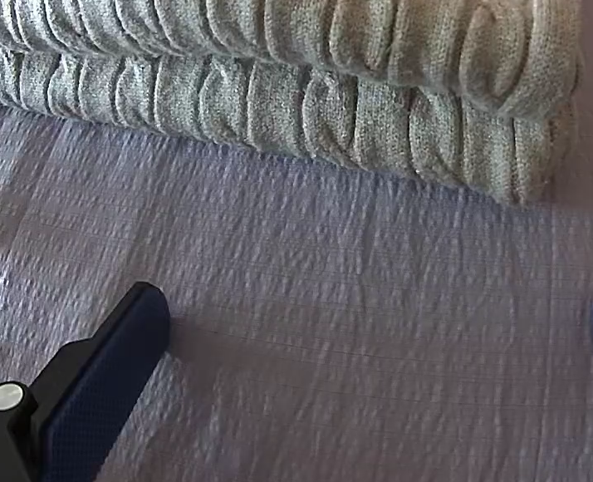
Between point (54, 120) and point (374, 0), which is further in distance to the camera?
point (54, 120)

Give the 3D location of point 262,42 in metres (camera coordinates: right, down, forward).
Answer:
(-0.007, -0.036, 0.089)

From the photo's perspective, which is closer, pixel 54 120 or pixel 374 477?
pixel 374 477

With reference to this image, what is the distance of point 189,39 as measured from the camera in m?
0.095

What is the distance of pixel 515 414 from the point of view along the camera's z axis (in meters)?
0.090

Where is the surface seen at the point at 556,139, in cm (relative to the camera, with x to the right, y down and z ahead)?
(5.0, -1.9, 8.8)

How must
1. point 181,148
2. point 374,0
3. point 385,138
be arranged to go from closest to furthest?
point 374,0
point 385,138
point 181,148

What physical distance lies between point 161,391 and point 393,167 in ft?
0.228

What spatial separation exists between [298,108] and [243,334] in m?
0.049

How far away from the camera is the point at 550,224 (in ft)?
0.337

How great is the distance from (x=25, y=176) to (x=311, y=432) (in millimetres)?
104

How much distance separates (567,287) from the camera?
97mm

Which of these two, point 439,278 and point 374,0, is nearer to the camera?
point 374,0

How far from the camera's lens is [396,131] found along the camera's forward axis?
0.330ft

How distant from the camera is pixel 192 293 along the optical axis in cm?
11.2

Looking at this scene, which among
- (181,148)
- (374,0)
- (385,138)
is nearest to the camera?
(374,0)

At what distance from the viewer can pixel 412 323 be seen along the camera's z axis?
0.101 m

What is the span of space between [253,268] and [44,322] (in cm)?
5.6

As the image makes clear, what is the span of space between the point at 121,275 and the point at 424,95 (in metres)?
0.080

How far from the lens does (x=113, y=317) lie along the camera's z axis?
9.3cm

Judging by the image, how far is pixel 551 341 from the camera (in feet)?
0.307

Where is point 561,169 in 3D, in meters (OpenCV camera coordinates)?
(0.062, -0.015, 0.107)

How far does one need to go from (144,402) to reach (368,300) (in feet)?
0.175
